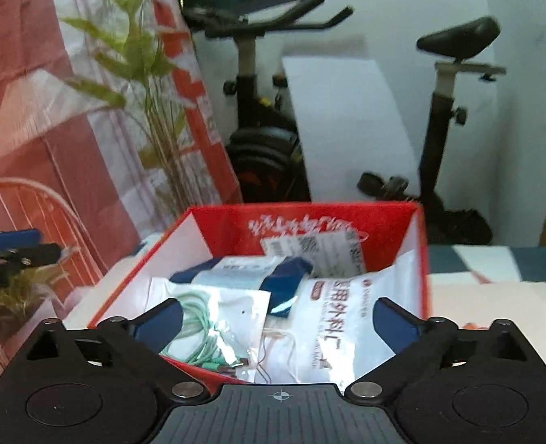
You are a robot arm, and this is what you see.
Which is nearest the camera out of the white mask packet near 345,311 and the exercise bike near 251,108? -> The white mask packet sits closer.
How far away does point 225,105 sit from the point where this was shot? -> The camera is 97.1 centimeters from point 225,105.
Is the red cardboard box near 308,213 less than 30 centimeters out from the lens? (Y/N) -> N
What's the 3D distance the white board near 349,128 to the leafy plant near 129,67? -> Around 61.6 centimeters.
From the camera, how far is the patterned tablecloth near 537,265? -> The camera is 32.5 centimeters from the patterned tablecloth near 537,265.
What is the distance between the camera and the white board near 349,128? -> Close to 83.7 centimeters.
